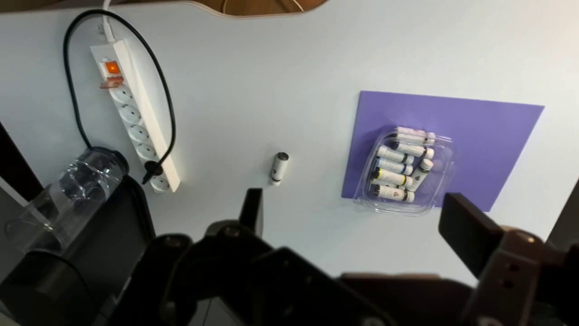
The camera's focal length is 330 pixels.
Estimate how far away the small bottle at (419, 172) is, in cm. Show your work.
True size: about 7.4 cm
Opposite edges: (409, 189), (429, 159)
Size in pixels = sqrt((429 - 409)^2 + (189 - 159)^2) = 36 px
Depth = focal length * true size / size in pixels = 330 * 7.4 / 36 = 67.8 cm
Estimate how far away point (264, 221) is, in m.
0.825
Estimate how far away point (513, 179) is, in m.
0.692
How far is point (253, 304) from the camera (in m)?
0.099
